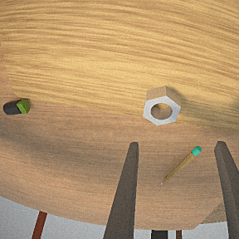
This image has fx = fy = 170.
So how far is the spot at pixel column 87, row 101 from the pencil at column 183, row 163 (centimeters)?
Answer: 15.0 centimeters
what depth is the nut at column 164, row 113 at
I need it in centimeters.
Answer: 16.8 centimeters
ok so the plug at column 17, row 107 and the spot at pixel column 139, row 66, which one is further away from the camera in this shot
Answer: The plug at column 17, row 107
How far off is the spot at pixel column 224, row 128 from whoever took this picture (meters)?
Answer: 0.178 meters
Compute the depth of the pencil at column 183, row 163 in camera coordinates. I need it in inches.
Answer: 8.8 inches
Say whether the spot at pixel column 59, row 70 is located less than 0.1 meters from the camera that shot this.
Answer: No
